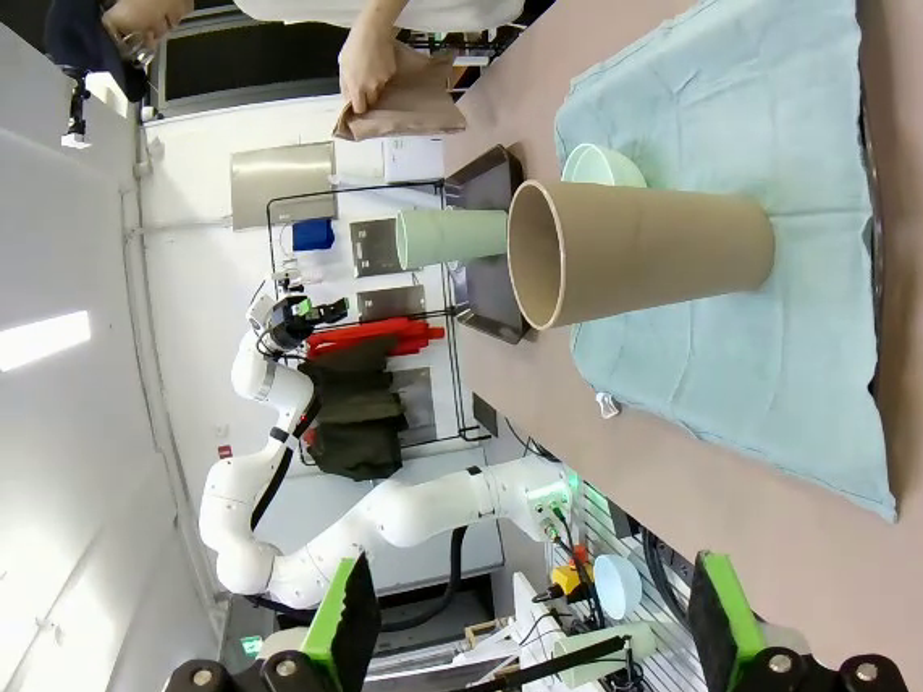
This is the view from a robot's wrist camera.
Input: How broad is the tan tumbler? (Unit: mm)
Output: 69mm.
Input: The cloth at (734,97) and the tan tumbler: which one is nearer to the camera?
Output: The tan tumbler.
